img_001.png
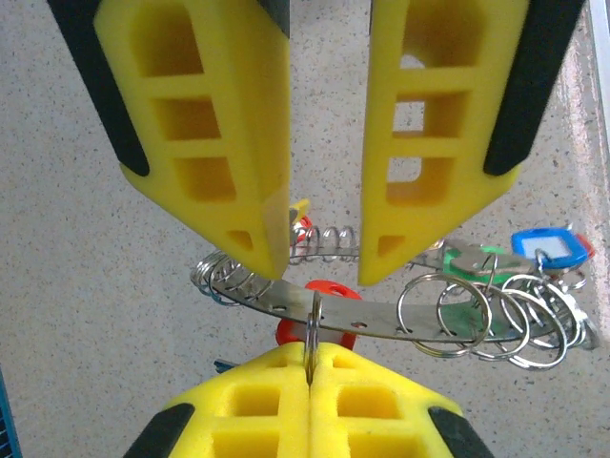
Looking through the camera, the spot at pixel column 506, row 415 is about 29.9 cm away.
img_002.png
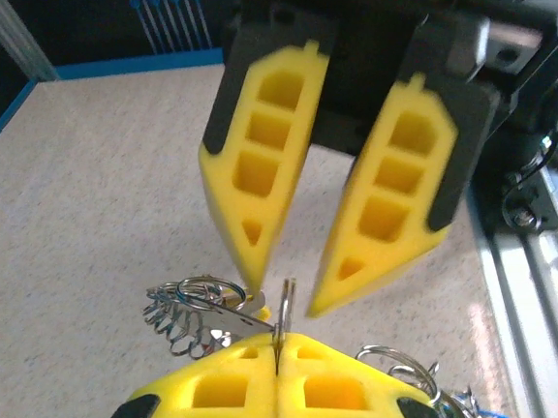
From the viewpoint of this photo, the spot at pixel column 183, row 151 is 52.6 cm away.
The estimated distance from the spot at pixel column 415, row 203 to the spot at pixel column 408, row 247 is 1.1 cm.
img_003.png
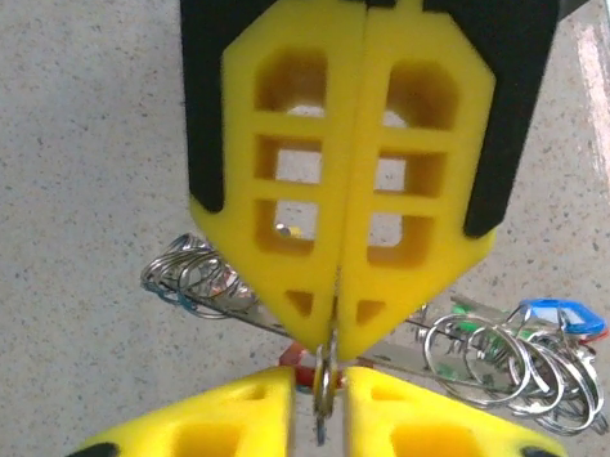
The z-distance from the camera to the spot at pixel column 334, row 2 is 6.6 cm.
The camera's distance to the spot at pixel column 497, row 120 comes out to 7.2 cm.
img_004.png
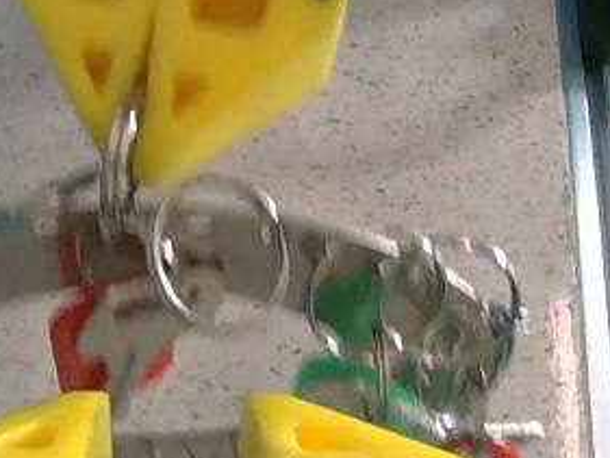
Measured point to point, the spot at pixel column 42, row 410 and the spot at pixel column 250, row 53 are 5.2 cm apart.
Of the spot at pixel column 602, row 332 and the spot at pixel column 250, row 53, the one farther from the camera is the spot at pixel column 602, row 332.
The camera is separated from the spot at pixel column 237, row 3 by 11.3 cm.
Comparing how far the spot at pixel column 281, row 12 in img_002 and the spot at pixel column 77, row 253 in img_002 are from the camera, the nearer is the spot at pixel column 281, row 12 in img_002.
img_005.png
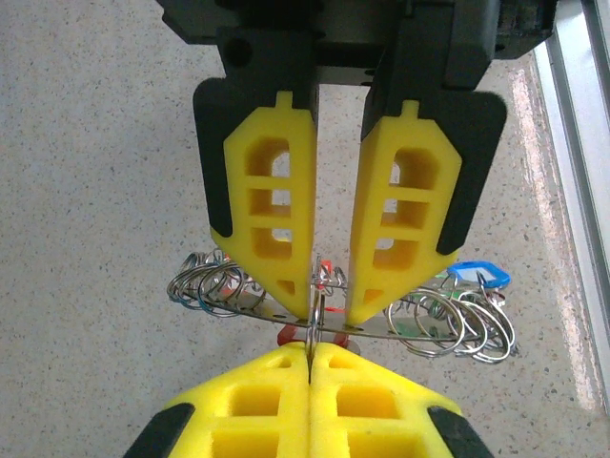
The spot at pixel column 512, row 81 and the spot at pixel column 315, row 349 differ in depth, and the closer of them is the spot at pixel column 315, row 349.
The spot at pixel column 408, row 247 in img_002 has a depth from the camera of 9.4 cm.
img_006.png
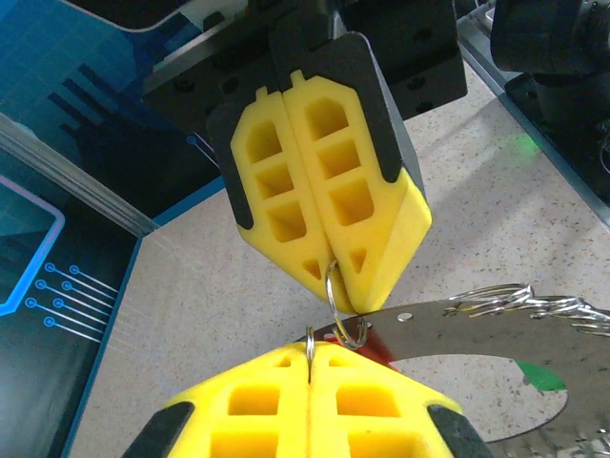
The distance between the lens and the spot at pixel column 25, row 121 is 67.3 cm.
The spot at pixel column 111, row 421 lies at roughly 51.5 cm from the camera.
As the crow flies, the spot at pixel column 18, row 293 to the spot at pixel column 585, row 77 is 79.4 cm.
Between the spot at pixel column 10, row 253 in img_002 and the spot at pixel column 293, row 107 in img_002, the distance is 49.9 cm.
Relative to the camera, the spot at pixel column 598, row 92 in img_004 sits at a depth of 41.3 cm.
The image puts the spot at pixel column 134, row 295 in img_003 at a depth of 37.3 cm.
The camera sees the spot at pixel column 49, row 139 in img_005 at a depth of 43.0 cm.
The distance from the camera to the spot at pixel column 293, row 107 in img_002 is 10.8 cm.
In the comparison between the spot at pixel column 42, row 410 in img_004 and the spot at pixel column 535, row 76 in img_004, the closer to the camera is the spot at pixel column 42, row 410 in img_004.
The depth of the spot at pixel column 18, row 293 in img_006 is 59.9 cm.
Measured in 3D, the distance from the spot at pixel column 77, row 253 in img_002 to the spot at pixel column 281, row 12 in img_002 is 43.0 cm.
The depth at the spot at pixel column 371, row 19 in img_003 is 6.6 cm.
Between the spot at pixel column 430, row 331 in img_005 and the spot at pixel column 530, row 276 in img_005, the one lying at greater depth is the spot at pixel column 530, row 276 in img_005.
